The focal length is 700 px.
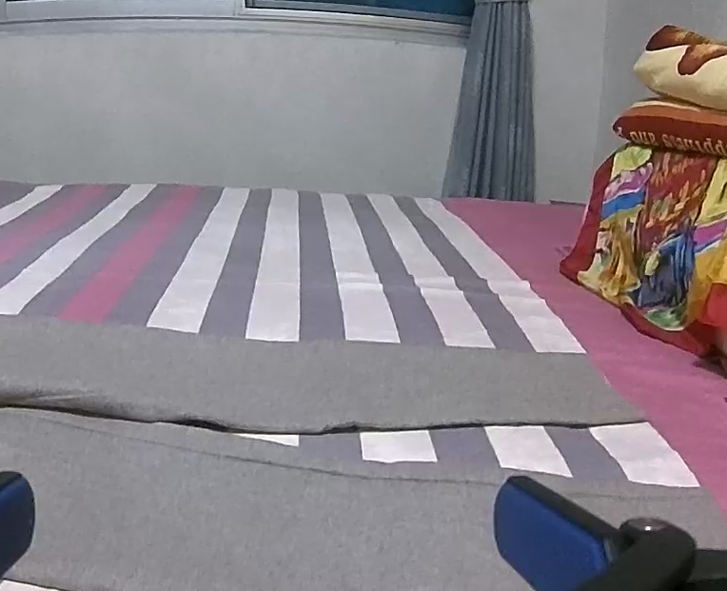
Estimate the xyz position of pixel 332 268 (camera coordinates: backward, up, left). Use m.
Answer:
(-0.971, 0.037, 0.043)

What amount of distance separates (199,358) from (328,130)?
165.2 cm

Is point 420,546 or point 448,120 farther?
point 448,120

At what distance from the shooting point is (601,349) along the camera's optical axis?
781 mm

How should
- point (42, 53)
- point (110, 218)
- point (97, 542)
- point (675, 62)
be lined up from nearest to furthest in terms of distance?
point (97, 542), point (675, 62), point (110, 218), point (42, 53)

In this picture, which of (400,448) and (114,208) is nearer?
(400,448)

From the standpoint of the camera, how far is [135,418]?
1.752 ft

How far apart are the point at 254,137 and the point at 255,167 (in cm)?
9.5

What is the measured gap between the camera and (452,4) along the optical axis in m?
2.170

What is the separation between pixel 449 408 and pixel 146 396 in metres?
0.261

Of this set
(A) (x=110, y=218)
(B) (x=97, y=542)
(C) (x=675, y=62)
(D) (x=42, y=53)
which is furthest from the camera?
(D) (x=42, y=53)

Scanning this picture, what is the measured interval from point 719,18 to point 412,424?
1.541 m

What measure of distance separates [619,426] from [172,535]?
0.407m

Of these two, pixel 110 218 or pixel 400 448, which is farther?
pixel 110 218

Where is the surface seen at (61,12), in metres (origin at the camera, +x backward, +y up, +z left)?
(-1.946, 0.909, 0.932)

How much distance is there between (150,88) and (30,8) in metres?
0.493

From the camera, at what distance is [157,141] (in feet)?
6.902

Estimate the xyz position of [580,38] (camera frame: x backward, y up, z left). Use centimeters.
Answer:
(-219.8, 86.4, -76.0)

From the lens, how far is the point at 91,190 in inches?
54.57

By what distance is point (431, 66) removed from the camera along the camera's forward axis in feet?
7.185

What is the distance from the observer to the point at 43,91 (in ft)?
6.509

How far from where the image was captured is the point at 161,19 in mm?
2018

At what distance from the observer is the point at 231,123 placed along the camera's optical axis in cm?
213.4
